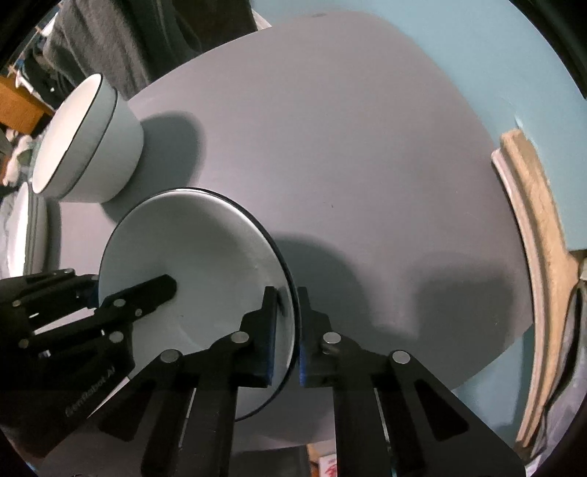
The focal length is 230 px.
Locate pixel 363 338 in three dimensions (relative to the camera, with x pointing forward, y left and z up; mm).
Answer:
(128, -50, -62)

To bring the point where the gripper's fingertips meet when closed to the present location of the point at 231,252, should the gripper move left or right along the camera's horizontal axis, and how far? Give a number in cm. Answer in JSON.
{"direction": "left", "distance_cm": 3.0}

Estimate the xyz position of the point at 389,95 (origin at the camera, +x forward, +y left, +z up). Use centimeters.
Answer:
(14.5, -8.6, 11.7)

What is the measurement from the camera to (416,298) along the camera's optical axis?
0.413ft

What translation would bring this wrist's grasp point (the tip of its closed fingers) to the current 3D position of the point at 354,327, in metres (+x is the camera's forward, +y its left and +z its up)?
(0.000, -0.043, -0.018)

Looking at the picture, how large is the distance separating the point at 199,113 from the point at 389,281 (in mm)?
199

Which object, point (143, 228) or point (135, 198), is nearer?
point (143, 228)

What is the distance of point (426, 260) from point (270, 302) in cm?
10.4

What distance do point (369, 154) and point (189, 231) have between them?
0.126 meters

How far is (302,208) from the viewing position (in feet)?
0.471

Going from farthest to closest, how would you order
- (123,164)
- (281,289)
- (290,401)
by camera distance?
(123,164), (290,401), (281,289)

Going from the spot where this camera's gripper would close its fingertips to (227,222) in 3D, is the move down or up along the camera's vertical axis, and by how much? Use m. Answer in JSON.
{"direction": "up", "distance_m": 0.045}

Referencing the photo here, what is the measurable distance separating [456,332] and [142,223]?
217mm

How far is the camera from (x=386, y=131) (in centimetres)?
14.2

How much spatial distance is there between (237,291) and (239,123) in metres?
0.125

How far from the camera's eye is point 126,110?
0.136 m

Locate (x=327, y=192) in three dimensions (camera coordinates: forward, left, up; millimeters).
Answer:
(143, -28, 30)

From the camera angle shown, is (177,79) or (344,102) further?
(177,79)

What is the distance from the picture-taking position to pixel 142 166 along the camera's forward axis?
0.556 ft

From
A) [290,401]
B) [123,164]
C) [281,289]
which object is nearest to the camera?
[281,289]

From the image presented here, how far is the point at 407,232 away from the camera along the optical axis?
0.433 ft

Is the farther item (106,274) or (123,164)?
(123,164)

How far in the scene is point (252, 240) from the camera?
0.109m

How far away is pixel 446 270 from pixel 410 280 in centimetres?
3.0

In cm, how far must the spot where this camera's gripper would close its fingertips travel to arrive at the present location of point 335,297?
3.0

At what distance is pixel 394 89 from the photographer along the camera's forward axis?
0.475 feet

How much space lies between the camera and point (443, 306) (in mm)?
122
